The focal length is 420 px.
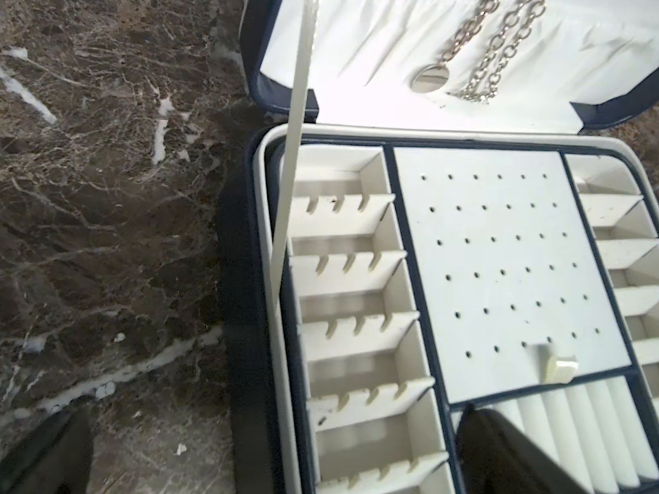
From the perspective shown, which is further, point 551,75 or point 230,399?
point 551,75

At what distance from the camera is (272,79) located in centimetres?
17.3

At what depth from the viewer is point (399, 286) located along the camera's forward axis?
0.178 metres

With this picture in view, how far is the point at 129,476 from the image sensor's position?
0.180m

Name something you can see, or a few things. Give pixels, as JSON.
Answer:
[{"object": "white strap", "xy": [300, 86]}]

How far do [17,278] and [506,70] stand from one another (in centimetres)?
24.7

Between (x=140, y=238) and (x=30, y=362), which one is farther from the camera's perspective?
(x=140, y=238)

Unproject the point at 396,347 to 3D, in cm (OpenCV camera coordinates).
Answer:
(2.5, 3.7, 18.1)

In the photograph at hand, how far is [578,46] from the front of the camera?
8.30 inches

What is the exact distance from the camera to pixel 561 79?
9.05 inches

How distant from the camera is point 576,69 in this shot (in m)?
0.226

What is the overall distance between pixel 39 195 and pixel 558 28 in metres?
0.252

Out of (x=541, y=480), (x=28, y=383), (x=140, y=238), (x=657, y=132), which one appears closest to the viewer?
(x=541, y=480)

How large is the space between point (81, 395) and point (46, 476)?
0.115m

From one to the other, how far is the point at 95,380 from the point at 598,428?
8.35 inches

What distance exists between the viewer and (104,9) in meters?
0.214

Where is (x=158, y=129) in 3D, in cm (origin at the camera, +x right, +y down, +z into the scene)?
(-9.4, -6.0, 21.4)

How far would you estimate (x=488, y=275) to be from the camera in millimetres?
193
